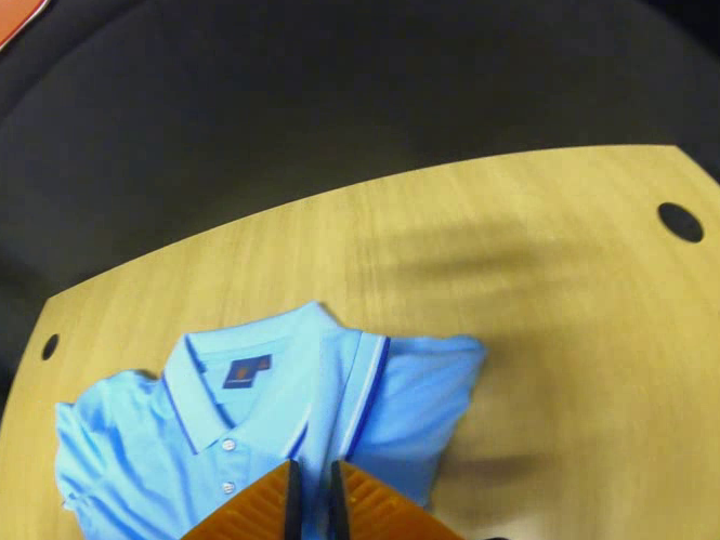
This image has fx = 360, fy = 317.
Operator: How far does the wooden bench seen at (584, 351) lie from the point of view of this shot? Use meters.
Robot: I'd estimate 0.185 meters.
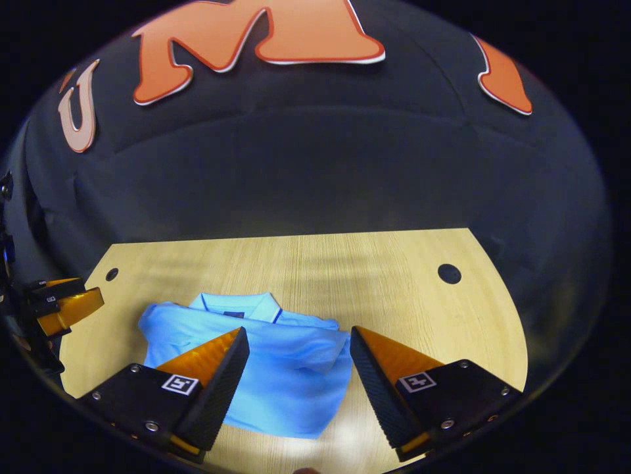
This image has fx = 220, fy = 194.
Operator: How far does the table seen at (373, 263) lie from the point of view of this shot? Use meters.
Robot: I'd estimate 0.387 meters.
